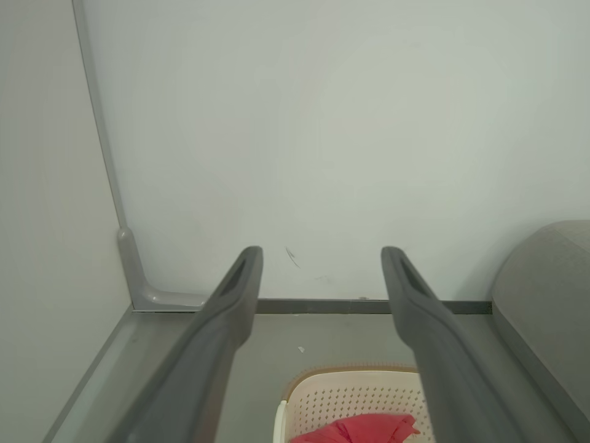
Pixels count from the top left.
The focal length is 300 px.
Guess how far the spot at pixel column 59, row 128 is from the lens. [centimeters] It's about 44.0 centimeters away.
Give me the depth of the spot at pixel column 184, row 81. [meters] Depth: 0.516 meters.
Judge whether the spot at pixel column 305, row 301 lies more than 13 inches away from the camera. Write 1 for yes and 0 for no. 1
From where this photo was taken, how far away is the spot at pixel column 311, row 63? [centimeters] Somewhere near 49.7 centimeters.
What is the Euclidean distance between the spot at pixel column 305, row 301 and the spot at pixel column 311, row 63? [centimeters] It comes to 53.1 centimeters.
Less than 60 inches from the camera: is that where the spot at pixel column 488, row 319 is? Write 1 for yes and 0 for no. 1
